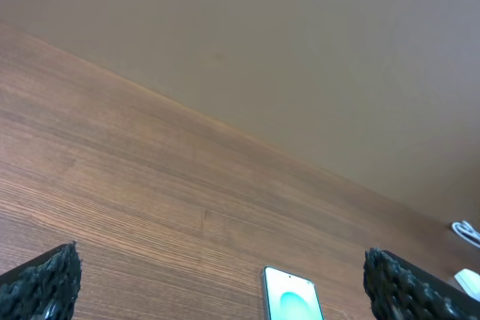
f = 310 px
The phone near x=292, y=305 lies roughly 26 centimeters from the fingertips.
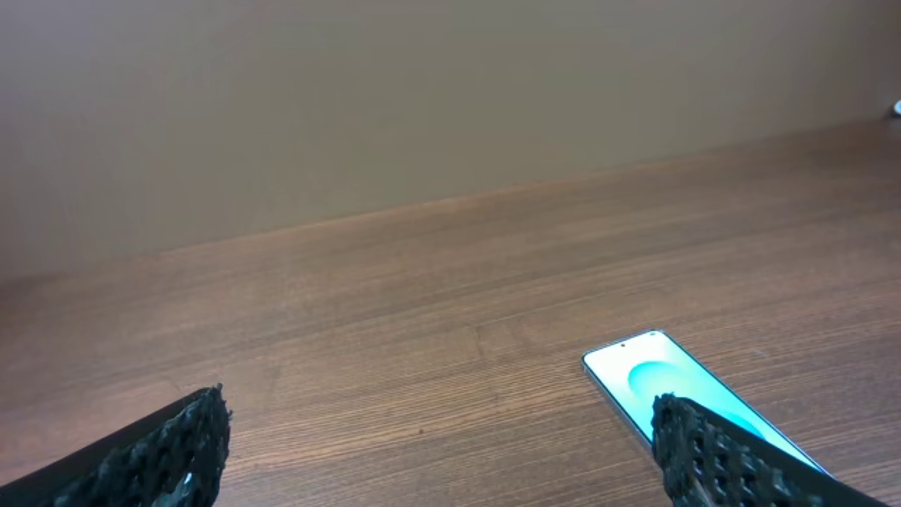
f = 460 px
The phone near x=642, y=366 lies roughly 26 centimeters from the fingertips.
